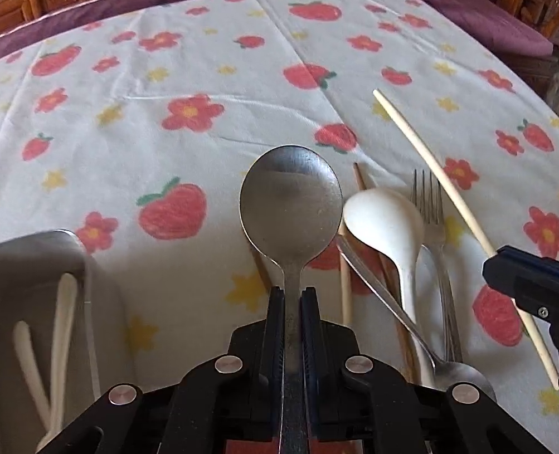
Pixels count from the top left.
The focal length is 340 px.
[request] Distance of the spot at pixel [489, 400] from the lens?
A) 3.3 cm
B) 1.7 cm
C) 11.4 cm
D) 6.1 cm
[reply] D)
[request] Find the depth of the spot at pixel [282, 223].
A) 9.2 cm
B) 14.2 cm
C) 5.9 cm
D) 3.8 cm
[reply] B)
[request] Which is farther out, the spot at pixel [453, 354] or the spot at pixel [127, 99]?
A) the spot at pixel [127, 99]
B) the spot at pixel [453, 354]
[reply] A)
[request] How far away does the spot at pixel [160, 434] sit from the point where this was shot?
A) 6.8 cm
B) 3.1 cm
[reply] A)
